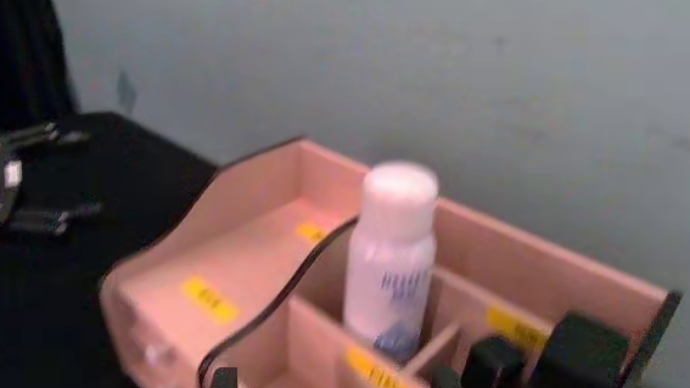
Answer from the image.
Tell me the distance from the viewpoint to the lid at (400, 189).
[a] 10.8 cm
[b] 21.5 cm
[b] 21.5 cm
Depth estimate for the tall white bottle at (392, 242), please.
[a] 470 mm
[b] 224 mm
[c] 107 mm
[b] 224 mm
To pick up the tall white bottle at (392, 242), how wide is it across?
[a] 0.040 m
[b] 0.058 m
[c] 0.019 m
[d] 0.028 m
[a] 0.040 m
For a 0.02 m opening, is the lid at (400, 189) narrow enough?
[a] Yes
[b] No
[b] No
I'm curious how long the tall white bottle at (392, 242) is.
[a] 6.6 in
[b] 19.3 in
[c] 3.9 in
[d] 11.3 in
[c] 3.9 in
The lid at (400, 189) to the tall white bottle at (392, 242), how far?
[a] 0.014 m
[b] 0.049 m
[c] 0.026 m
[c] 0.026 m
